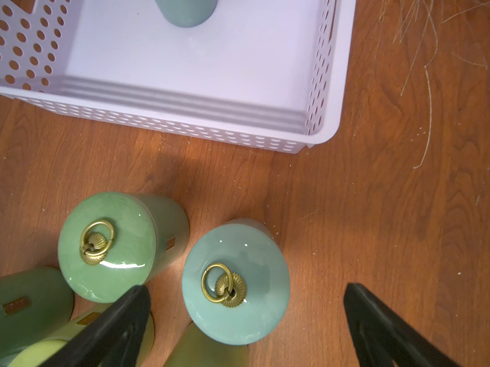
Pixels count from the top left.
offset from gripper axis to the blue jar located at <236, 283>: left by 1 cm / down by 3 cm
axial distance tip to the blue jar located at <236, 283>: 3 cm
